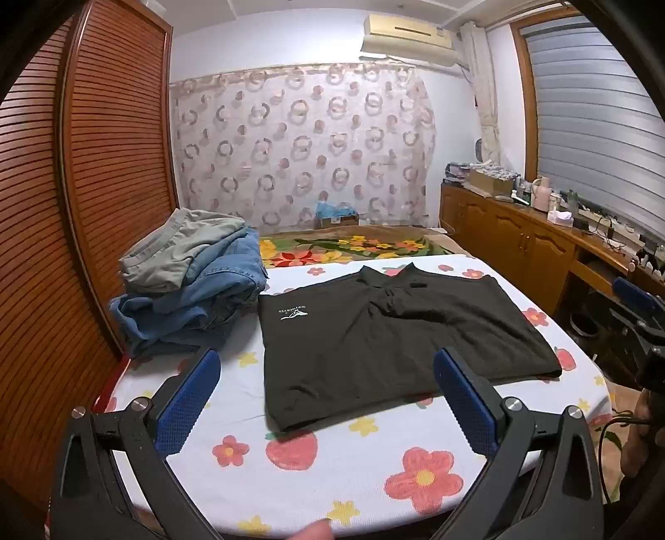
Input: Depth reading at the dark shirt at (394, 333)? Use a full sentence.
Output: The photo places the dark shirt at (394, 333) at a depth of 324 millimetres.
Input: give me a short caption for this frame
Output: Gripper facing clothes in a bedroom
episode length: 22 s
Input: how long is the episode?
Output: 22 s
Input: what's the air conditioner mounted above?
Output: the patterned curtain
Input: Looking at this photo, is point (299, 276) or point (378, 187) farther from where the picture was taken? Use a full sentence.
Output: Between point (299, 276) and point (378, 187), the one lying at greater depth is point (378, 187).
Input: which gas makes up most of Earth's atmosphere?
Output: nitrogen
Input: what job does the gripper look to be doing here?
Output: folding laundry
